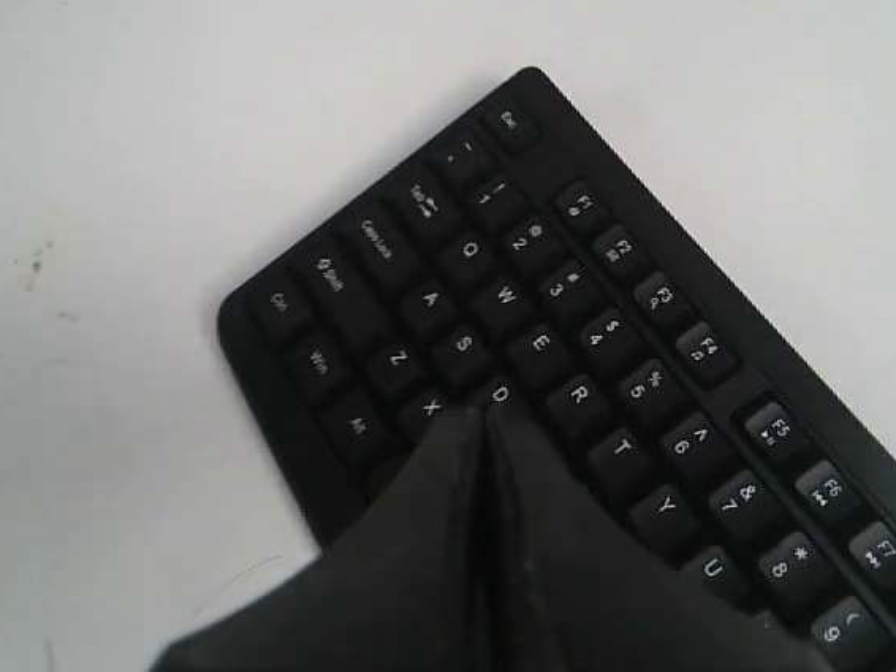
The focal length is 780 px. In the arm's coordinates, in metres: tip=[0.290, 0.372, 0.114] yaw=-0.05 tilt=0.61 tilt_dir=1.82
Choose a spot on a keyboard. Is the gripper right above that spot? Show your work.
Keyboard: at (507, 270)
Going straight down, the gripper lands at: (550, 482)
Offset right in the image ≈ -0.011 m
Offset up in the image ≈ 0.064 m
Image right, in the arm's axes = (cos(yaw), sin(yaw)) = (cos(-0.05), sin(-0.05)) = (0.999, -0.050)
Image up, in the arm's axes = (-sin(yaw), cos(yaw)) = (0.050, 0.999)
Move = offset right × image right + offset up × image up = -0.011 × (0.999, -0.050) + 0.064 × (0.050, 0.999) = (-0.008, 0.064) m
New position = tip + move = (0.290, 0.372) + (-0.008, 0.064) = (0.282, 0.436) m
Distance to move = √((-0.008)² + 0.064²) = 0.064 m
Lined up (within 0.02 m)? 0.064 ≥ 0.02, so no
